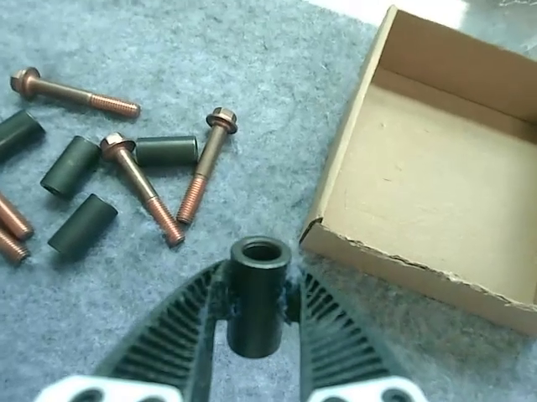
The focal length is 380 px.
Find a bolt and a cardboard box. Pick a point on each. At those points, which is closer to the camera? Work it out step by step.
Bolt: pixel (118, 148), depth ~ 22.0 cm
Cardboard box: pixel (425, 201), depth ~ 24.4 cm
Compare the depths: 22.0 < 24.4
Closer: bolt
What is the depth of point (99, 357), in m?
0.191
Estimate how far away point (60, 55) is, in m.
0.252
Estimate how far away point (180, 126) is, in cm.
24.4
